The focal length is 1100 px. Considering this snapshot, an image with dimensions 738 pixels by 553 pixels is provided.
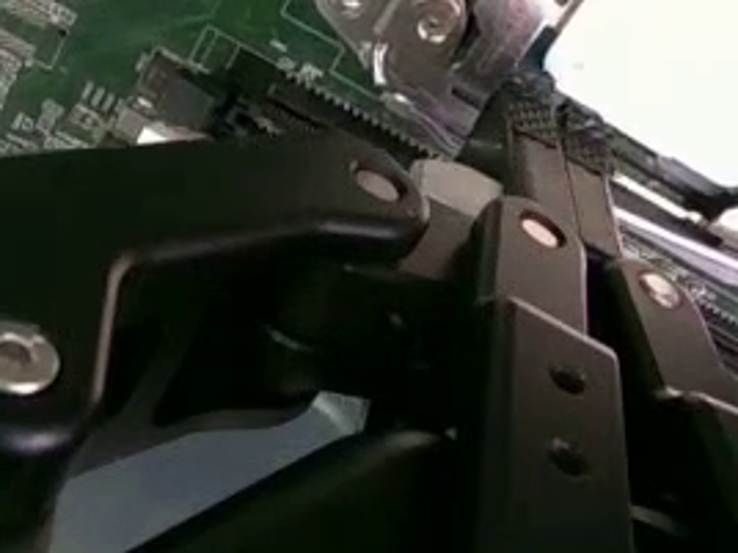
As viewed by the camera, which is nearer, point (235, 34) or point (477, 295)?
point (477, 295)

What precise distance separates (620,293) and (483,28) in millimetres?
53

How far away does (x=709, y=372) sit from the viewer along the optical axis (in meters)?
0.111

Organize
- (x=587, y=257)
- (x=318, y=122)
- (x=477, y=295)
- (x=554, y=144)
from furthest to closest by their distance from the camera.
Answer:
1. (x=318, y=122)
2. (x=554, y=144)
3. (x=587, y=257)
4. (x=477, y=295)

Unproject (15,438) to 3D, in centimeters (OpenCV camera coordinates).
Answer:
(-2.2, 1.0, 6.9)

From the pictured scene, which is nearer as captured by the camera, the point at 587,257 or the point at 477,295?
the point at 477,295

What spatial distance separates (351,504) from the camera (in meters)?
0.080

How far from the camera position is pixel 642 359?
0.355 ft

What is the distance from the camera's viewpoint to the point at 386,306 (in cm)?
10.9

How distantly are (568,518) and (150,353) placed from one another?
4.0 cm

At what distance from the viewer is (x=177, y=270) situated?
92mm

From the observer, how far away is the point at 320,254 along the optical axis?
0.343ft

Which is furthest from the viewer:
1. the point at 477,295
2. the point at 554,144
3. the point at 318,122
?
the point at 318,122

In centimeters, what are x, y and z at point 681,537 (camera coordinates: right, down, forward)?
(2.6, 2.2, 9.0)

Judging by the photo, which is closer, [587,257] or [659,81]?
[587,257]

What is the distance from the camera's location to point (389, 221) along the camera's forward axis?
109 millimetres

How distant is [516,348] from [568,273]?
0.022 meters

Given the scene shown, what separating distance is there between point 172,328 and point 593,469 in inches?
1.50

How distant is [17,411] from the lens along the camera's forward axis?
70 mm

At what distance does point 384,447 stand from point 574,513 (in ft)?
0.056

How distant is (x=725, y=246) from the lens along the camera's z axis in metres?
0.175

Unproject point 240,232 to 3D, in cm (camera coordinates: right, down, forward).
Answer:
(-1.1, -0.4, 9.7)

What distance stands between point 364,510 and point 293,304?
3.1 centimetres
